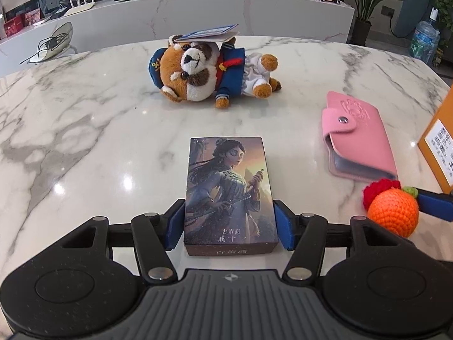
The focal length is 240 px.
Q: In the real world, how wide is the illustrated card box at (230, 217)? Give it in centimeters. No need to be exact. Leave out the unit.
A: 5
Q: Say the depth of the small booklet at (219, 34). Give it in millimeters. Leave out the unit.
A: 198
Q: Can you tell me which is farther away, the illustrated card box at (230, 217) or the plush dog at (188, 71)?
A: plush dog
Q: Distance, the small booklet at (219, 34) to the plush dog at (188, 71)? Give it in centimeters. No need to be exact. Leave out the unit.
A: 5
